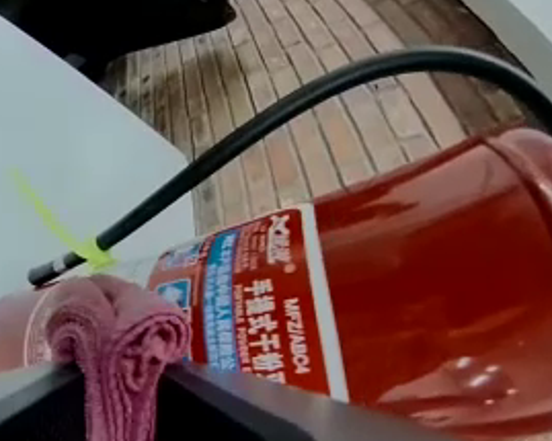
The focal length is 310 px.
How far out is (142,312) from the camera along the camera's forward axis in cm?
9.0

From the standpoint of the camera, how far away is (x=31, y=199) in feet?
0.953

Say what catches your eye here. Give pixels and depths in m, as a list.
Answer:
- bunched pink cloth (109, 355): 0.082 m

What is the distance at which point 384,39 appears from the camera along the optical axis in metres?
0.673

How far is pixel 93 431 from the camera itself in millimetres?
79

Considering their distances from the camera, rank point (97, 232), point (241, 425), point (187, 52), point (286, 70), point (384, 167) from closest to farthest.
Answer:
point (241, 425)
point (97, 232)
point (384, 167)
point (286, 70)
point (187, 52)

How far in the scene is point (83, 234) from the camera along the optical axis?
359 mm

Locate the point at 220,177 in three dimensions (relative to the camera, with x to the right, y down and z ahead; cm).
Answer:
(-11.9, -9.6, 70.0)

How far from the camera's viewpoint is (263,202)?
643mm

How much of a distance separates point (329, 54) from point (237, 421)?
2.570ft

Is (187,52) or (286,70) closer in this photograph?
(286,70)

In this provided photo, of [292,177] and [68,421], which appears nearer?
[68,421]

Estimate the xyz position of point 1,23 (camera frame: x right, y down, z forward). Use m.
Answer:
(-0.374, -0.313, 0.288)

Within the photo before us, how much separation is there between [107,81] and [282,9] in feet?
2.485

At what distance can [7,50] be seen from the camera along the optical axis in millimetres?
293

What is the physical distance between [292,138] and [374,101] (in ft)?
0.579

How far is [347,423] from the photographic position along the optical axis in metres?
0.072

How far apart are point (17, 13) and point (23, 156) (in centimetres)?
49.3
